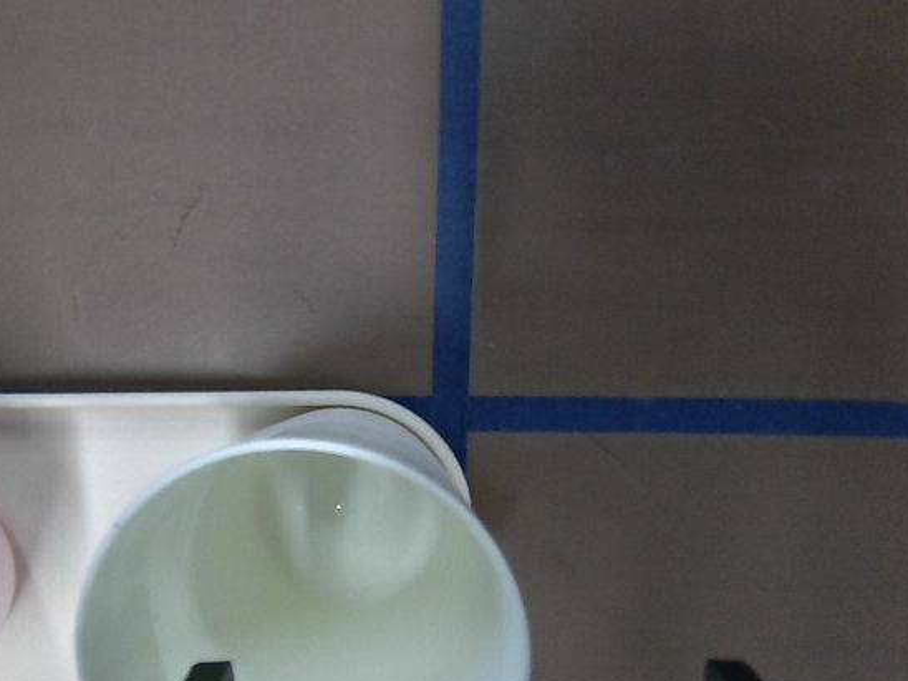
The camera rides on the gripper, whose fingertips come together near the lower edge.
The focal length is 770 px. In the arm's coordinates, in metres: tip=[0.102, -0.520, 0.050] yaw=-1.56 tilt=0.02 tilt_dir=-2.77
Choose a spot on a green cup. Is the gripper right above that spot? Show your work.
Green cup: pixel (299, 612)
Going straight down, the gripper lands at: (476, 676)
Gap right in the picture ≈ -0.045 m
Gap up in the picture ≈ -0.007 m, ignoring height (the point only appears above the landing spot because of the viewpoint)
Picture right, in the arm's axes = (cos(yaw), sin(yaw)) = (cos(-1.56), sin(-1.56)) = (0.011, -1.000)
Picture up, in the arm's axes = (-sin(yaw), cos(yaw)) = (1.000, 0.011)
Move = gap right · picture right + gap up · picture up = -0.045 · (0.011, -1.000) + (-0.007) · (1.000, 0.011) = (-0.007, 0.045) m
New position = tip + move = (0.102, -0.520) + (-0.007, 0.045) = (0.095, -0.475) m
Length of the move = √((-0.007)² + 0.045²) = 0.046 m
Lined up (within 0.02 m)? 0.046 ≥ 0.02, so no
